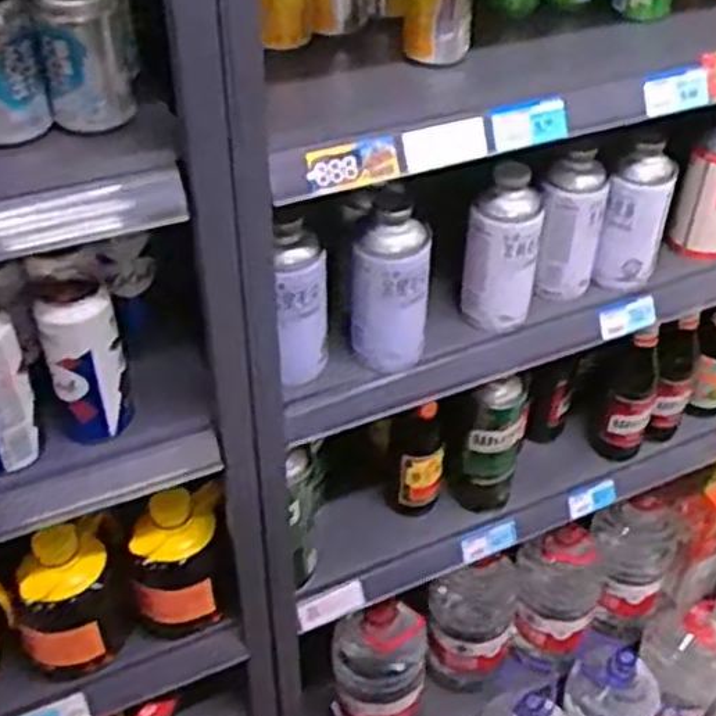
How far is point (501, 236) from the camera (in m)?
0.964
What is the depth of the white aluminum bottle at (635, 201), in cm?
106.2
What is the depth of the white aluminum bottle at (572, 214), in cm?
104.5
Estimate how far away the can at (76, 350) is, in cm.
84.9
